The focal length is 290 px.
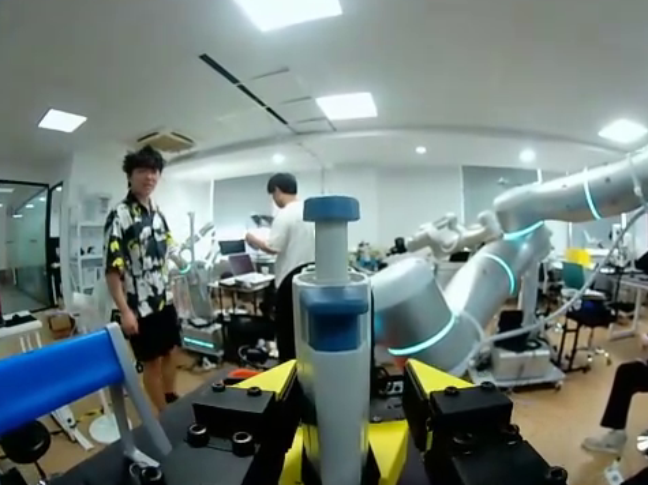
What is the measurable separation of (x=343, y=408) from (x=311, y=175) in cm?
560.7

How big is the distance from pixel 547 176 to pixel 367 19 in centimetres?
501.6

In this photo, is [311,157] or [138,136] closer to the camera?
[138,136]

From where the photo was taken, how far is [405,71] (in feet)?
7.316

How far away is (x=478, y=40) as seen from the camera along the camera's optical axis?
1.564 m

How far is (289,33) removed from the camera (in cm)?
171.2

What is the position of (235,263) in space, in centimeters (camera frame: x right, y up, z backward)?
(-86.6, -20.0, -273.4)

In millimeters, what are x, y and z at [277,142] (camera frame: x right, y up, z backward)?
(-693, 1463, -4031)

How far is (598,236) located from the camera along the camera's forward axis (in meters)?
3.578

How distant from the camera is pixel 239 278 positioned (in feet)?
8.476

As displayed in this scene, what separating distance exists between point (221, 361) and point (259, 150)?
10.159ft

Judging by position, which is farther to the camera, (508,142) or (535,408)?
(508,142)

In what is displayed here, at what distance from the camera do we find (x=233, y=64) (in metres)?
2.066

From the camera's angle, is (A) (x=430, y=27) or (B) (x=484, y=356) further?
(B) (x=484, y=356)

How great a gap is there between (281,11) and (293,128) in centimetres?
234.7

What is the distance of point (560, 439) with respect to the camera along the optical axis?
36.94 inches

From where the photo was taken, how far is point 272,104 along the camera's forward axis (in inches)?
115.81
